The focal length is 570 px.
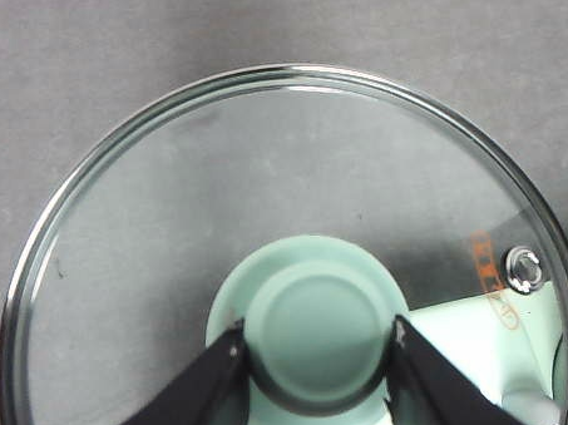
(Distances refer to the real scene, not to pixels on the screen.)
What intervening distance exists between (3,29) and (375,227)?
0.35m

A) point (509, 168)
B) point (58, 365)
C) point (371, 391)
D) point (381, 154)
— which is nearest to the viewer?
point (371, 391)

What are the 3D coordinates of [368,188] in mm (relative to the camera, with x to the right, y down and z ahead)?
(69, -20, 466)

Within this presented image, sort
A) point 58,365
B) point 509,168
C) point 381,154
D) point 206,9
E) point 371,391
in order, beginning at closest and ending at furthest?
point 371,391 → point 509,168 → point 58,365 → point 381,154 → point 206,9

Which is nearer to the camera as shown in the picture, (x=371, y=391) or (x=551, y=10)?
(x=371, y=391)

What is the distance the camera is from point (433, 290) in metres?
0.44

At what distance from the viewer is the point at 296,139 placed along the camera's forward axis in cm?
47.5

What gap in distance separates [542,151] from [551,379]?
21.6cm

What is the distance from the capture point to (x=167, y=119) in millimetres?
163

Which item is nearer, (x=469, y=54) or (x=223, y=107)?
(x=223, y=107)

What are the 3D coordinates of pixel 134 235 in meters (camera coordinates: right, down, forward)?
(-0.114, 0.017, 0.448)

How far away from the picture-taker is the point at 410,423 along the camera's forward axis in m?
0.10

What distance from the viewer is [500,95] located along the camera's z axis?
49.8 cm

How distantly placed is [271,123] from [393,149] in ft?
0.34

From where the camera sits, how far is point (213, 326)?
0.13 m

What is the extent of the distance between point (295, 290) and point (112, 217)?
14.31 inches

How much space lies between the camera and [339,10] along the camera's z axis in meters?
0.51

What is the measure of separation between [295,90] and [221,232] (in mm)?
288

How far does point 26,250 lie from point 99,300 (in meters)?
0.29

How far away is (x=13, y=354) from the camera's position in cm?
15.3

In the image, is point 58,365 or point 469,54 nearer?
point 58,365

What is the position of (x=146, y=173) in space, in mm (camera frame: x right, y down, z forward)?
(-109, -31, 461)

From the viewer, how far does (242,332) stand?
0.371ft
